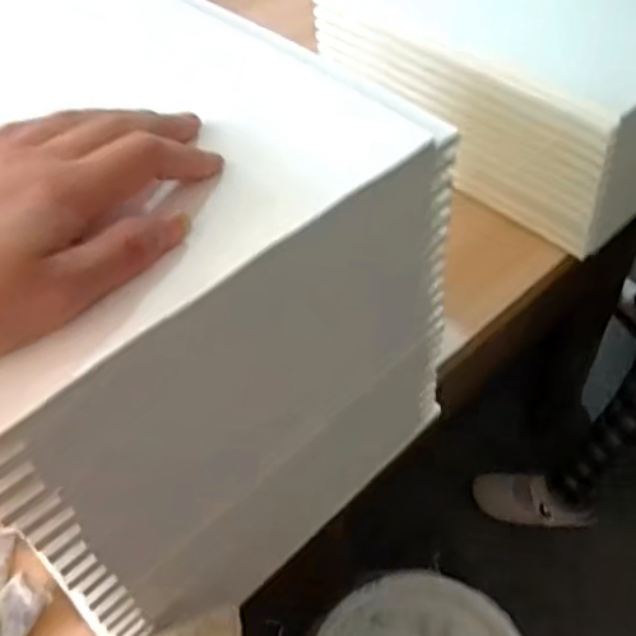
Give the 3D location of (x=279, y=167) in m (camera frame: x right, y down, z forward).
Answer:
(-0.019, -0.075, 0.354)

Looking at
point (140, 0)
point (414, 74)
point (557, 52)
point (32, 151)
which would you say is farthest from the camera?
point (557, 52)

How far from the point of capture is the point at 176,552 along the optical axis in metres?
0.402

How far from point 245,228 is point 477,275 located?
0.451m

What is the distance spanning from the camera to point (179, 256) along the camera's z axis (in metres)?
0.311

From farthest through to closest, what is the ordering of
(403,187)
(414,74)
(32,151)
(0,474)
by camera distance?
1. (414,74)
2. (403,187)
3. (32,151)
4. (0,474)

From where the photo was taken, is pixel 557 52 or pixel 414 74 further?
pixel 557 52

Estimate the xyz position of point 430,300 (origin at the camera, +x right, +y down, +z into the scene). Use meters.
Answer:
(0.074, -0.012, 0.468)

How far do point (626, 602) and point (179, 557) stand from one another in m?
1.149

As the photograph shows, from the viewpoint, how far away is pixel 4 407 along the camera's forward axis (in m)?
0.268

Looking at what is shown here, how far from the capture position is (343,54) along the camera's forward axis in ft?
2.632

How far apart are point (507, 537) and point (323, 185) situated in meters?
1.114

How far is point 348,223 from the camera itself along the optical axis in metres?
0.357

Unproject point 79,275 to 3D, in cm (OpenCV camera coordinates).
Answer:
(-9.1, -1.6, 27.7)

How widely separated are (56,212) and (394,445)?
13.73 inches

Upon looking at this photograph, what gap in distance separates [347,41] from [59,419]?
0.636 m

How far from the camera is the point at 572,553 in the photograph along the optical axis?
128.5 cm

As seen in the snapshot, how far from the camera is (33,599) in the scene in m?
0.489

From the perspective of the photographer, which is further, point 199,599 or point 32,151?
point 199,599

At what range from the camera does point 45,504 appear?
0.984 feet

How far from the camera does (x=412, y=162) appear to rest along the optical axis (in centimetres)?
36.9

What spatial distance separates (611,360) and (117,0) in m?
1.440

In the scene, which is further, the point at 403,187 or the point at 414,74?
the point at 414,74
